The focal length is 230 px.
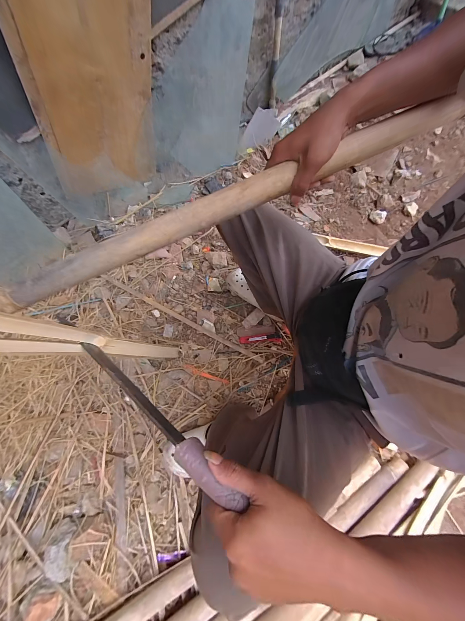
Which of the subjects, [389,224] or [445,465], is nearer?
[445,465]

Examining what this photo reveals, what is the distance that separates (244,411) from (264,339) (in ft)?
0.858

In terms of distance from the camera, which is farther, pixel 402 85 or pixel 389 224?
pixel 389 224

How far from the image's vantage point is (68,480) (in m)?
0.715

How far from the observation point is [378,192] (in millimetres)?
981

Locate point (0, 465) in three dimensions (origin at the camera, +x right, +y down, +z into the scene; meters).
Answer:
(-0.675, 0.438, 0.713)

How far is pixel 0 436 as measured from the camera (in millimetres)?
733

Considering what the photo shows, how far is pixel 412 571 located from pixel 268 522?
0.123 meters

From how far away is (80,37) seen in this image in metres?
0.579

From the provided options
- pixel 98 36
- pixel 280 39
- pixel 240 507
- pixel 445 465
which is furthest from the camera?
pixel 280 39

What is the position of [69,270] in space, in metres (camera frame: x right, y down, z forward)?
(-0.227, -0.060, 0.313)

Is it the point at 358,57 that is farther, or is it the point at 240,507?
the point at 358,57

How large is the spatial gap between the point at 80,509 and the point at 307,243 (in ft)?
3.014

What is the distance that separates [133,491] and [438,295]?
0.833 meters

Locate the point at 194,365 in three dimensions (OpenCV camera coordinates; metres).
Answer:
(-0.130, 0.173, 0.815)

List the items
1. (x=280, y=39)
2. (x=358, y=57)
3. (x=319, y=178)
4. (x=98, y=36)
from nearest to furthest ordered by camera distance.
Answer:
(x=319, y=178)
(x=98, y=36)
(x=280, y=39)
(x=358, y=57)

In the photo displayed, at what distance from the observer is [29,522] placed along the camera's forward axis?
683 mm

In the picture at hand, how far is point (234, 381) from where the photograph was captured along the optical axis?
80.1 cm

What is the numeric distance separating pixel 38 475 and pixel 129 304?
549 millimetres

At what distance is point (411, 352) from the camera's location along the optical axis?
0.954 ft

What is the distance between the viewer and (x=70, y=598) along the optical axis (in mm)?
623

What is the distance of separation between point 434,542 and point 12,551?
0.943m

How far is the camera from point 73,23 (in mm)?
555
